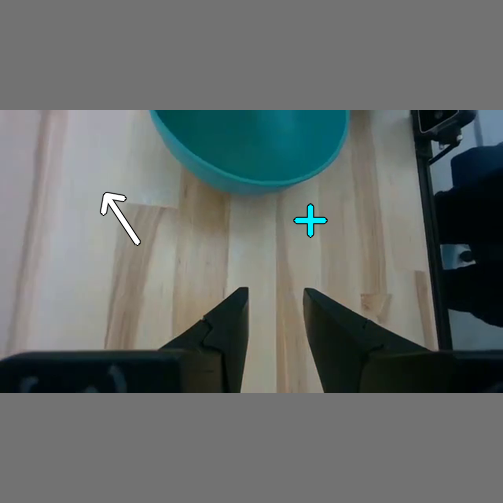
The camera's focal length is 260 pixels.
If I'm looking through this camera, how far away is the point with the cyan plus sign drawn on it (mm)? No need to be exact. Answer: 246 millimeters
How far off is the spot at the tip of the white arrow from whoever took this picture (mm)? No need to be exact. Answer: 195 millimeters
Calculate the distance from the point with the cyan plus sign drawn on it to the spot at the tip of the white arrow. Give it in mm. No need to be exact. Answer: 176 millimeters
